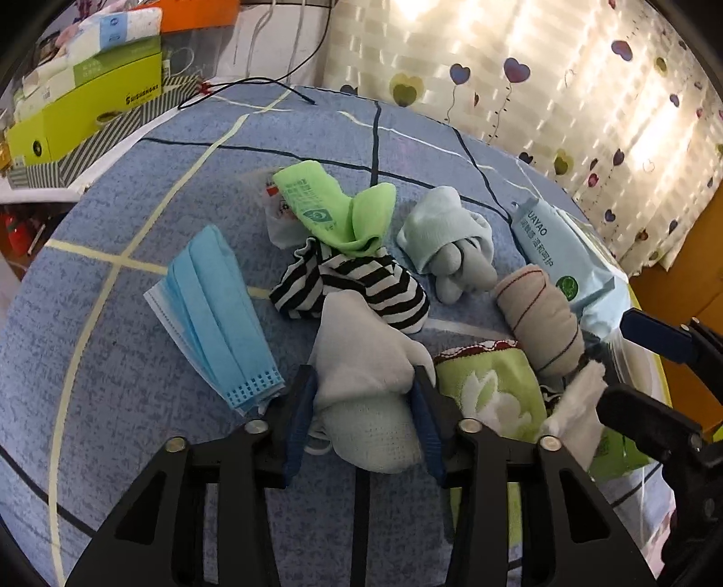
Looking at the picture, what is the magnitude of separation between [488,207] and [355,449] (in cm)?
28.5

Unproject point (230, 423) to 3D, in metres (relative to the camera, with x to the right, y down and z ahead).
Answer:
(-0.057, 0.054, 0.106)

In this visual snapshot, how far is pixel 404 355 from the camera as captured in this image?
0.106 metres

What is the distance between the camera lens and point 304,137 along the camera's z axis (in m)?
0.263

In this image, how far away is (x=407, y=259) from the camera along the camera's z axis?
0.193 meters

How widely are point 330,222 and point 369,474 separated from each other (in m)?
0.130

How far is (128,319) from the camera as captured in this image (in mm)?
113

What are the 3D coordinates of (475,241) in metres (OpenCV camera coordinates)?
(0.072, -0.038, 0.159)

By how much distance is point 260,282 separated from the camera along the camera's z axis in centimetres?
15.0

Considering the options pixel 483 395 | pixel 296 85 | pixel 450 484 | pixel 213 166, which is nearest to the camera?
pixel 450 484

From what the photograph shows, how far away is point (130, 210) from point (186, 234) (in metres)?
0.066

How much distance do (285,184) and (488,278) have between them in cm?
13.5

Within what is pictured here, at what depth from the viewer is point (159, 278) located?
13.2 centimetres

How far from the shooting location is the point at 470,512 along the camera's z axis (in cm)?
4.5

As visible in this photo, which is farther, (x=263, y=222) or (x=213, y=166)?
(x=213, y=166)

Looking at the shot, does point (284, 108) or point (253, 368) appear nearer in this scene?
point (253, 368)

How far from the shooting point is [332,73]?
0.388m

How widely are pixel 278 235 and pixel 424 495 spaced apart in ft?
0.518

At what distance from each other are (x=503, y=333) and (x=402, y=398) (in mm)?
117

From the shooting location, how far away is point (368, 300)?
13.2 centimetres

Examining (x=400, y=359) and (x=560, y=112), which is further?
(x=560, y=112)

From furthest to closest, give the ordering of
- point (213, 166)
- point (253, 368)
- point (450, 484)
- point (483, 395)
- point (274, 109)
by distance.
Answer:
point (274, 109) > point (213, 166) > point (483, 395) > point (253, 368) > point (450, 484)

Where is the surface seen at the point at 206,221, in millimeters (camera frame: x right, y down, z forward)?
(-105, -56, 164)
